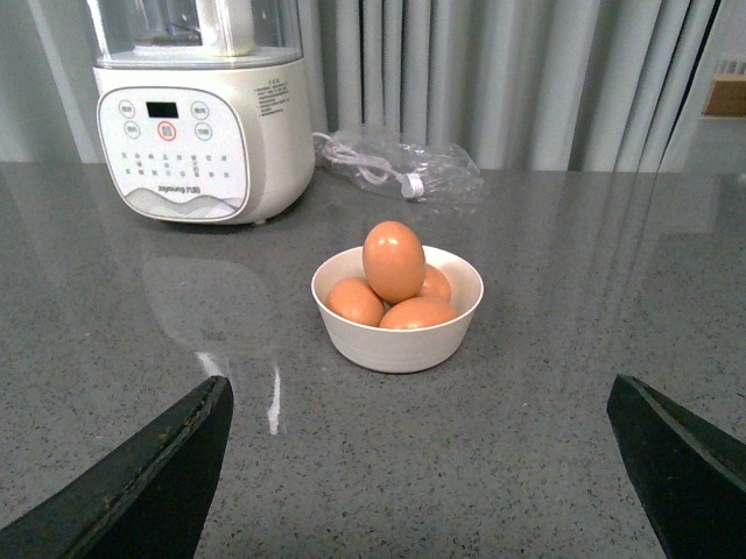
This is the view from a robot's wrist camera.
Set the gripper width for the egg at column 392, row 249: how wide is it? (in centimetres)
approx. 4.1 centimeters
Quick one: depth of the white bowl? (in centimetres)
approx. 29.0 centimeters
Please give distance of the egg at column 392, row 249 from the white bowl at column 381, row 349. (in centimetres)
approx. 6.5 centimeters
